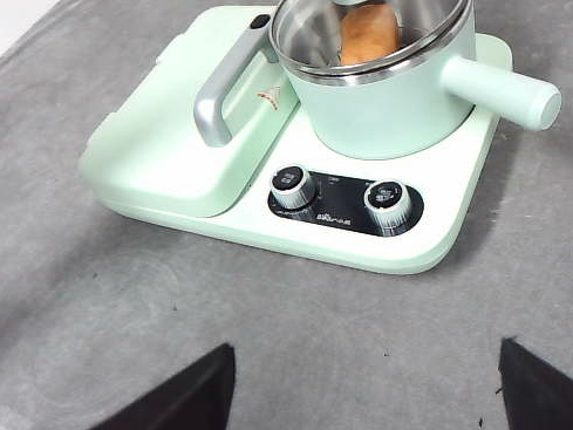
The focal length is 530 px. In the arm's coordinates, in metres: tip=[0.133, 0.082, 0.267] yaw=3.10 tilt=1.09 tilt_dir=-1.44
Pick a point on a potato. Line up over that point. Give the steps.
Potato: at (368, 33)
Where the gripper would land: below the picture
Gap right in the picture ≈ -0.029 m
Gap up in the picture ≈ 0.317 m
Picture right, in the arm's axes = (cos(yaw), sin(yaw)) = (cos(3.10), sin(3.10)) = (-0.999, 0.042)
Picture up, in the arm's axes = (-sin(yaw), cos(yaw)) = (-0.042, -0.999)
Move = gap right × picture right + gap up × picture up = -0.029 × (-0.999, 0.042) + 0.317 × (-0.042, -0.999) = (0.016, -0.318) m
Target = tip + move = (0.133, 0.082) + (0.016, -0.318) = (0.149, -0.236) m
Distance to move = √(0.016² + (-0.318)²) = 0.318 m
Lined up before moving (within 0.02 m)? 0.318 ≥ 0.02, so no
